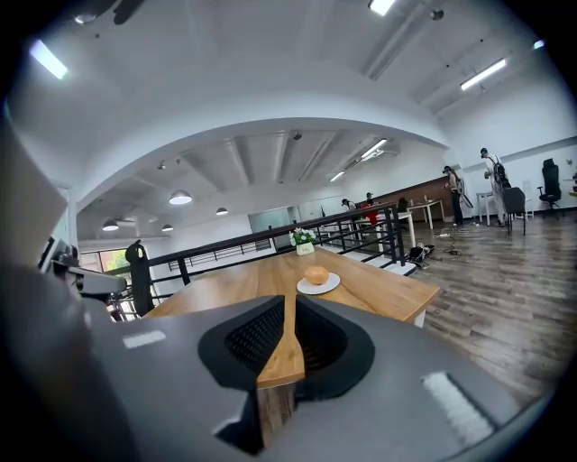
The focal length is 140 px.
If you measured from the camera, how much farther would the spot at pixel (387, 214) be than the bun at (315, 275)?
(A) 1.2 m
(B) 0.5 m
(A)
Which sits closer to the camera, the spot at pixel (341, 155) or the small flower pot at (304, 242), in this frame?
(A) the small flower pot at (304, 242)
(B) the spot at pixel (341, 155)
(A)
Report the depth value at the spot at pixel (389, 141).
(A) 3.4 m
(B) 1.6 m
(C) 14.9 m
(D) 7.1 m
(A)
How far from the spot at pixel (341, 155) is the bun at (315, 275)?
(A) 5.7 m
(B) 10.6 m
(A)
